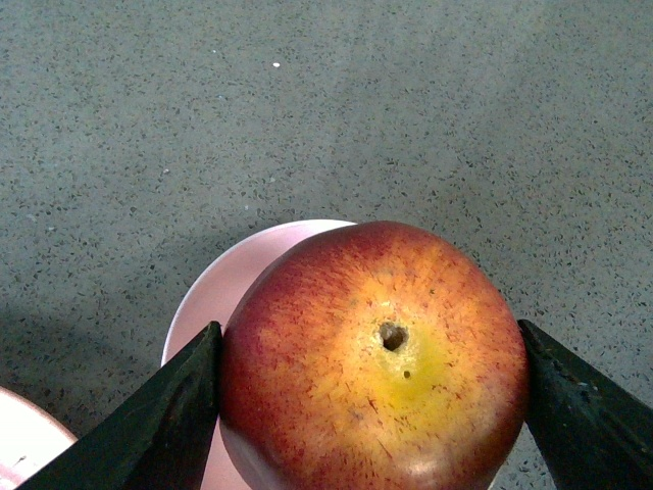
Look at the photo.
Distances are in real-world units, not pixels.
Operator: Measure how far point (551, 292) and point (201, 174) are from each other. Tell me briefly.
Robot: 21 cm or so.
Operator: Can you tell if point (367, 112) is closer to the camera than point (619, 377)? Write 1 for yes and 0 for no.
Robot: 0
Operator: Tell me the distance from the viewpoint to point (551, 292). Tell me briefly.
Robot: Maybe 22 cm.
Operator: What is the depth value of point (201, 174)? Tell me briefly.
Robot: Looks like 23 cm.
Operator: Camera distance of point (50, 168)? Answer in a sentence.
Robot: It's roughly 22 cm from the lens.
Operator: Estimate the extra distance from the camera to point (190, 105) compared with point (625, 461). Answer in a sentence.
Robot: It's 19 cm farther away.
